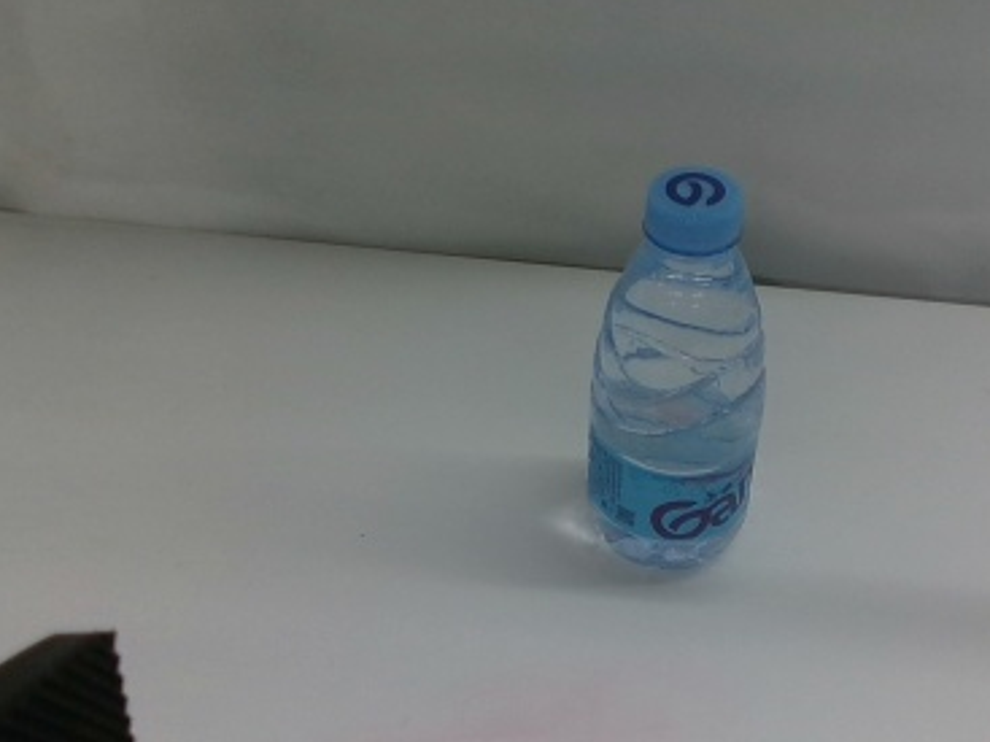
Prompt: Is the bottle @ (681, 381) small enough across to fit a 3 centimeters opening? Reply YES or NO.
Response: NO

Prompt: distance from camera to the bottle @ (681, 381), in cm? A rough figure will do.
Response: The estimated depth of the bottle @ (681, 381) from the camera is 43 centimeters.

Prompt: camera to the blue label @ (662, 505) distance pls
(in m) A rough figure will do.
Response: In camera coordinates, the blue label @ (662, 505) has a depth of 0.46 meters.

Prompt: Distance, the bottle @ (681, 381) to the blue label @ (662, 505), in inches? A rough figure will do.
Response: The Euclidean distance from the bottle @ (681, 381) to the blue label @ (662, 505) measures 2 inches.

